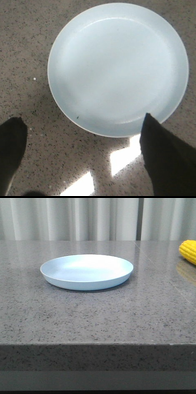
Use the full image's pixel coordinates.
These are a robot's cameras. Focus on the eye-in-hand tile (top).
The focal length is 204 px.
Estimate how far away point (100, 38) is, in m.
0.30
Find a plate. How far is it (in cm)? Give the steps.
Location: (116, 66)
Edge pixels: (54, 98), (181, 40)
Span in pixels = √((181 − 54)² + (98 − 40)²) = 140 px
Actual span ≈ 18.4 cm
Distance = focal length × actual span / span in pixels = 204 × 18.4 / 140 = 26.8 cm
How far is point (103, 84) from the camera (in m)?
0.29
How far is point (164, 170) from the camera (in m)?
0.09
